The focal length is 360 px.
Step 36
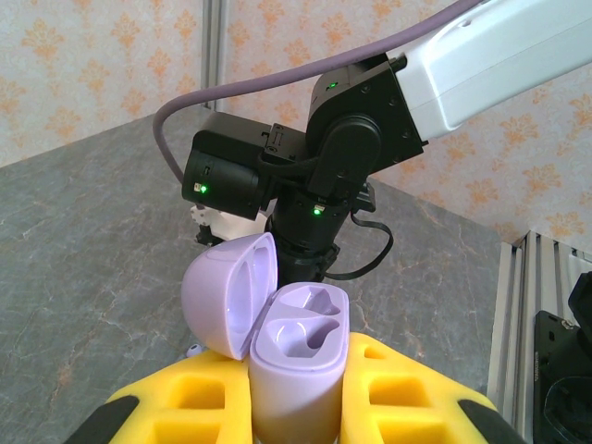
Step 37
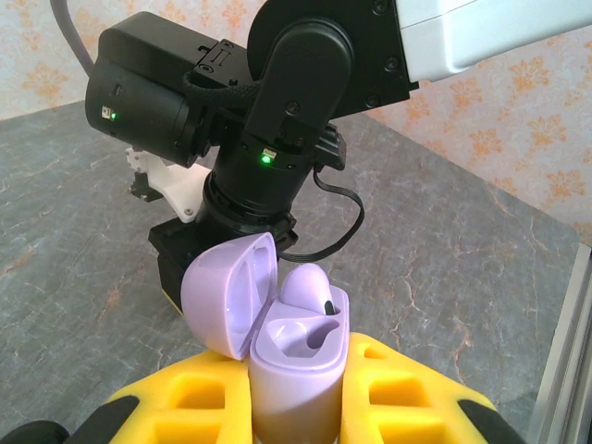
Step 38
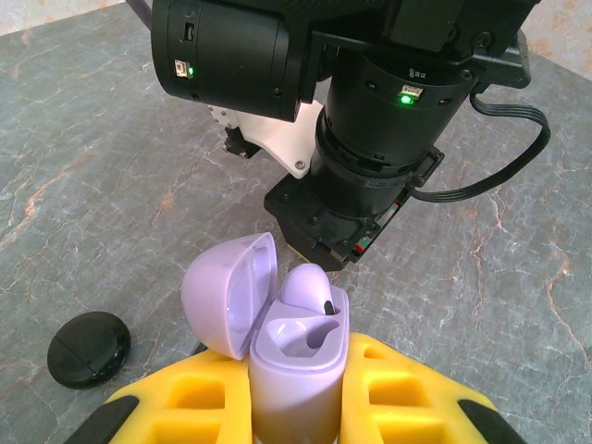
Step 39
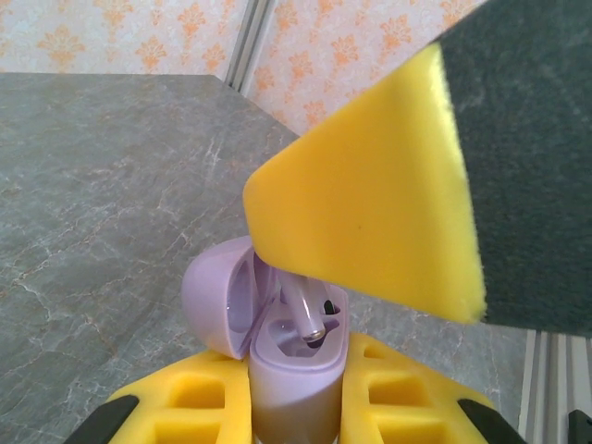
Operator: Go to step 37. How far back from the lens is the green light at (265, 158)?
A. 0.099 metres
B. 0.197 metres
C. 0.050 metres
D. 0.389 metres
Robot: B
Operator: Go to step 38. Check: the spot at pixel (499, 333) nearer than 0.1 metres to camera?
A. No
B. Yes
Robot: A
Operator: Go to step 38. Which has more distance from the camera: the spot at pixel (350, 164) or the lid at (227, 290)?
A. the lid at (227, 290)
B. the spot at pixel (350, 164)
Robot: B
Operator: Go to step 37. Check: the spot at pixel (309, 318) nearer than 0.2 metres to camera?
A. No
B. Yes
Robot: B
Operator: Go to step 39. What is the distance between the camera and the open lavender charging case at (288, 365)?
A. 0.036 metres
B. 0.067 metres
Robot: B
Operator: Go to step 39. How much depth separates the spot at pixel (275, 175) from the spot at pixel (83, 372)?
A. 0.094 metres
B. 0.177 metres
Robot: B
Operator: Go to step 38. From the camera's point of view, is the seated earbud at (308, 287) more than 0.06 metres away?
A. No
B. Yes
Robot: B
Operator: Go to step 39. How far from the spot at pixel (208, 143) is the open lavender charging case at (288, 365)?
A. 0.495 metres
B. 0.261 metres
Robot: A
